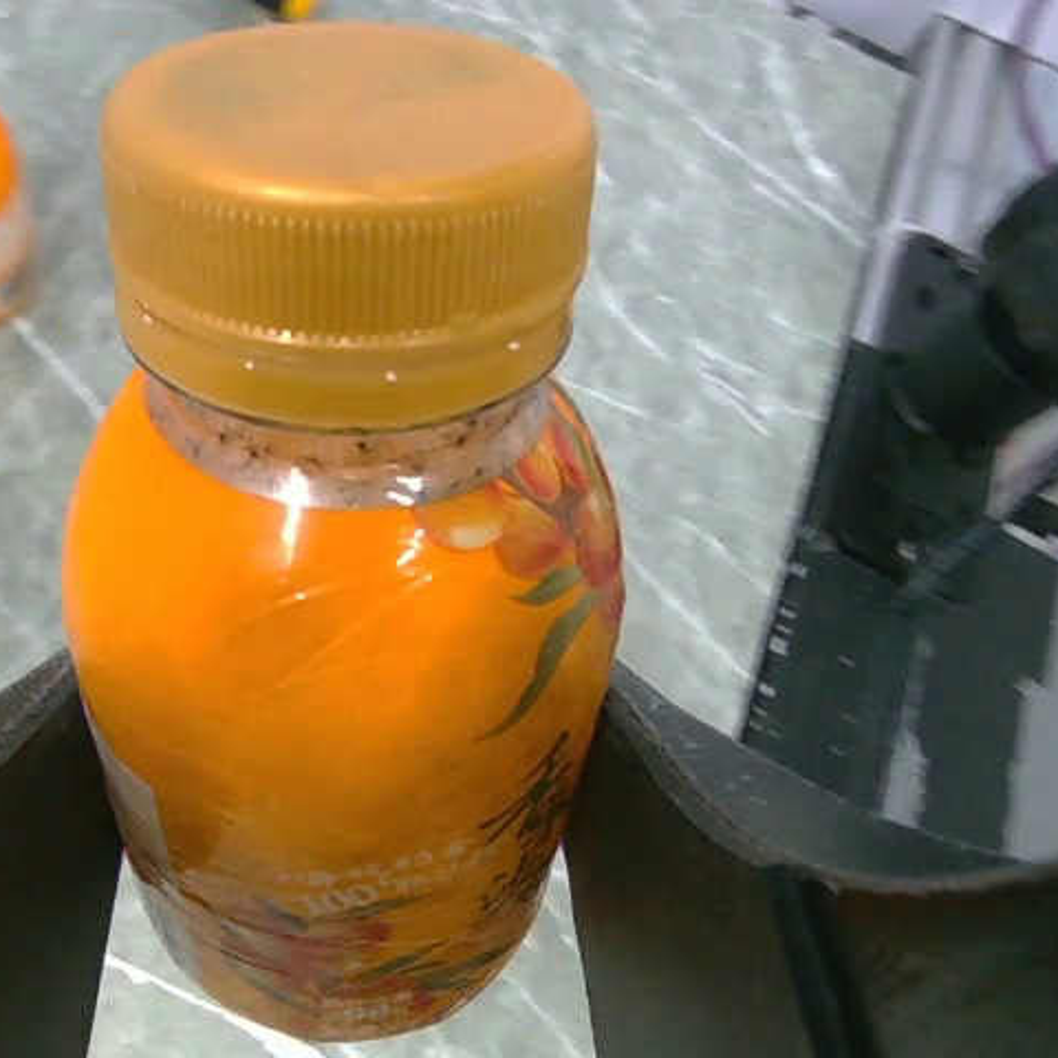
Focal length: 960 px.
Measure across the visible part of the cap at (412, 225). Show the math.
True size: about 3.6 cm
Endpoints: (109, 225), (587, 225)
Size in pixels = 587 - 109 = 478 px
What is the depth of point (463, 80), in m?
0.07
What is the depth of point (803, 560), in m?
0.41
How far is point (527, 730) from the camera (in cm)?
9.2
